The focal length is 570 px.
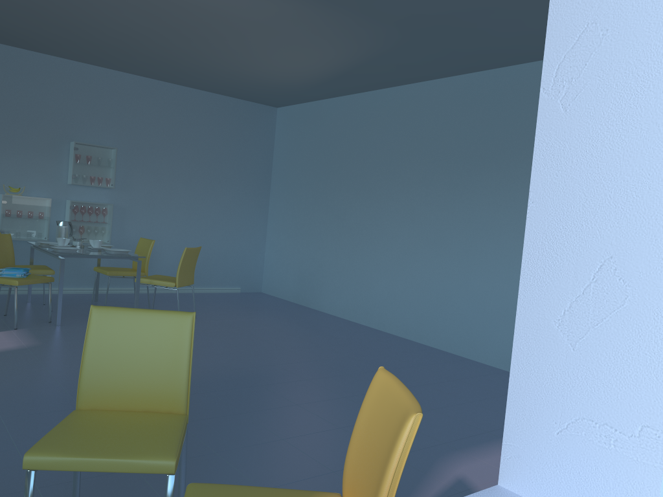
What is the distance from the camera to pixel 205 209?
7.20m

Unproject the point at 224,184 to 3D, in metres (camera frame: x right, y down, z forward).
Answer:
(-1.37, -0.81, 7.33)

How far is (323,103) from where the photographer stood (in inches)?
272

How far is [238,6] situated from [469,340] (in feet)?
10.4

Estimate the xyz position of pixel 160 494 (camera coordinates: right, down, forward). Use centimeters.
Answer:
(-62, 90, 210)

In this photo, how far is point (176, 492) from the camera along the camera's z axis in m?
2.12

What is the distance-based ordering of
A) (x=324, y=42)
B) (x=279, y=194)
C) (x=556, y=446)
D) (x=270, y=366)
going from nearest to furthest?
(x=556, y=446)
(x=270, y=366)
(x=324, y=42)
(x=279, y=194)

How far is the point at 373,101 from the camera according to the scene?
6.19m

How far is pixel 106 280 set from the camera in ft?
21.4

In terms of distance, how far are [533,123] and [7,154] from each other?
16.5ft

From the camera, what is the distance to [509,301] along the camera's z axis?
4534 mm

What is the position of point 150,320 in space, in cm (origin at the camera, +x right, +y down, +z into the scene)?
(-61, 24, 193)

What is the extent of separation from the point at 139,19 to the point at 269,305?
3.40 metres

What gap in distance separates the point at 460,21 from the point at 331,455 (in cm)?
298

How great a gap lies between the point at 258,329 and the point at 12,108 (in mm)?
3381

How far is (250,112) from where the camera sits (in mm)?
7464

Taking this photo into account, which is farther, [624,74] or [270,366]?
[270,366]

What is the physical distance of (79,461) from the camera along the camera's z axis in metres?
1.50

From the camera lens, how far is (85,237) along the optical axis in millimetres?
6187

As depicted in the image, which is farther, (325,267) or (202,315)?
(325,267)

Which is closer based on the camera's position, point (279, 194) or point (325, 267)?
point (325, 267)

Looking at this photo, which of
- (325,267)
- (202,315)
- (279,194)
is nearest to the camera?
(202,315)

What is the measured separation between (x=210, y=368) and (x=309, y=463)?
153 cm
